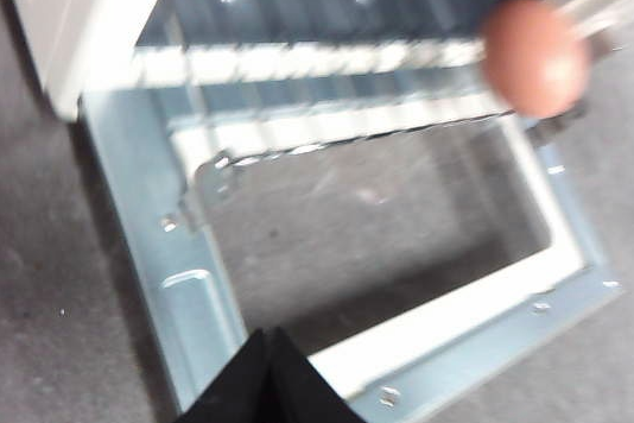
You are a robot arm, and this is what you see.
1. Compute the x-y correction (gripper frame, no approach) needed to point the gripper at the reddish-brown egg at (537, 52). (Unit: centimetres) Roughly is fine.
right: 14 centimetres, then up: 5 centimetres
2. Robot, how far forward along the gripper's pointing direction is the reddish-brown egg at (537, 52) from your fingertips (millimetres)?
184 millimetres
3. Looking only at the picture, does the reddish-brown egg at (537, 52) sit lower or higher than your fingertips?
higher
